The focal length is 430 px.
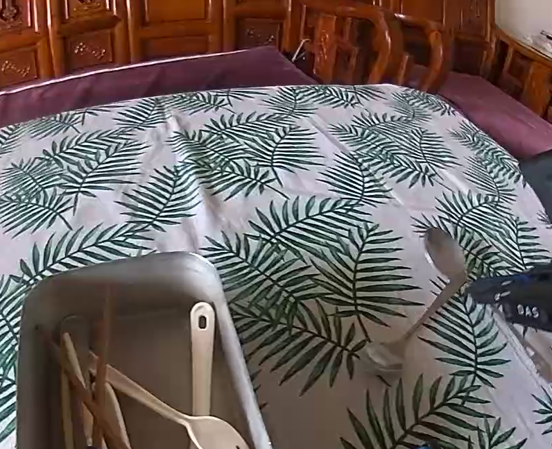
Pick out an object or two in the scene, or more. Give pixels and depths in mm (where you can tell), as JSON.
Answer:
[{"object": "pale fork", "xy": [195, 426], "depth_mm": 203}, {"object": "metal tray", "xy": [236, 379]}]

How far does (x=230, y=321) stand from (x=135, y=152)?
1.022ft

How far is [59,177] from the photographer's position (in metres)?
0.425

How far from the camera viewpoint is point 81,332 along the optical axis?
0.262m

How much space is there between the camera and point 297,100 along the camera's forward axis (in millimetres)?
631

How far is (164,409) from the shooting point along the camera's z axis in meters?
0.216

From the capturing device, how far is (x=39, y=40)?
3.280 ft

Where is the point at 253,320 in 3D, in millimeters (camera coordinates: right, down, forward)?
(-16, 67, 296)

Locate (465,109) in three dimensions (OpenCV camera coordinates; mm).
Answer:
(468, -312, 982)

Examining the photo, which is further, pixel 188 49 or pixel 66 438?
pixel 188 49

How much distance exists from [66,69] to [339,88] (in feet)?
2.723

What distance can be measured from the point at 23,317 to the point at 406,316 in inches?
10.57

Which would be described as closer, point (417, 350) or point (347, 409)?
point (347, 409)

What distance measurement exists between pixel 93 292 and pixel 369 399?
193 millimetres

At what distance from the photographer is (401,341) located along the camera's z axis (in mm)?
295

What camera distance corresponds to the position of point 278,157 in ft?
1.586

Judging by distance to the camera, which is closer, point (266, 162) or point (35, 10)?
point (266, 162)

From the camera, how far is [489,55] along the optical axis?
1417mm
